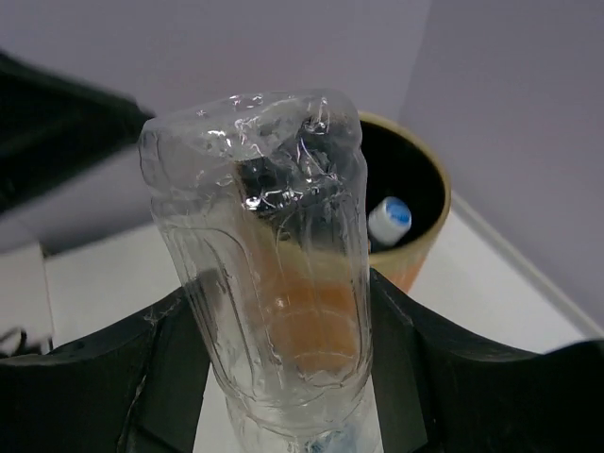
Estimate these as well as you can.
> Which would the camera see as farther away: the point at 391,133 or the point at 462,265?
the point at 462,265
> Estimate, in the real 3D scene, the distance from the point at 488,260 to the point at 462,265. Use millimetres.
~50 millimetres
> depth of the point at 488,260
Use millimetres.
~633 millimetres
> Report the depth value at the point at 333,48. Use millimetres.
~612 millimetres
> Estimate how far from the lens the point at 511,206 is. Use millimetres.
~670 millimetres
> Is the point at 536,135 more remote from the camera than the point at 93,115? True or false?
true
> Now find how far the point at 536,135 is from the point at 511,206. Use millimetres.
~137 millimetres
